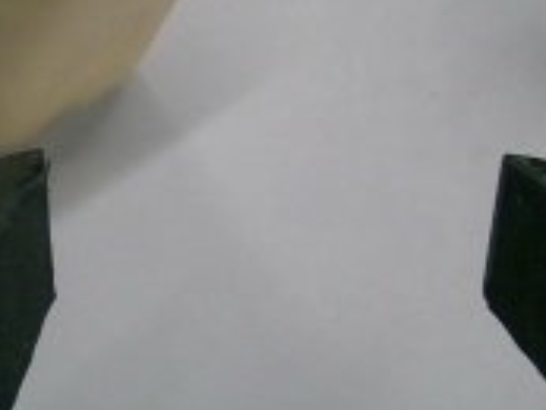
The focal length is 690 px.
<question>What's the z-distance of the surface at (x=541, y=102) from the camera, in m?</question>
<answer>0.357</answer>
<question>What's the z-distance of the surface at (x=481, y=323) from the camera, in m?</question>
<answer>0.278</answer>
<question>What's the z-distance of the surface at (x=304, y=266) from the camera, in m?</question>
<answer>0.250</answer>
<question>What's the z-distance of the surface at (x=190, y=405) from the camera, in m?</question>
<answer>0.209</answer>
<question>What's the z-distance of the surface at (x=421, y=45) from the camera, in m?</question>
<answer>0.333</answer>
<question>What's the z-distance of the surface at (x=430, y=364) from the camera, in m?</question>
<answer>0.259</answer>
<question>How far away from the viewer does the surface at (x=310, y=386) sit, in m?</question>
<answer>0.231</answer>
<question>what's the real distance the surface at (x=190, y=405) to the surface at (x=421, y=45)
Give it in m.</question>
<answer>0.208</answer>
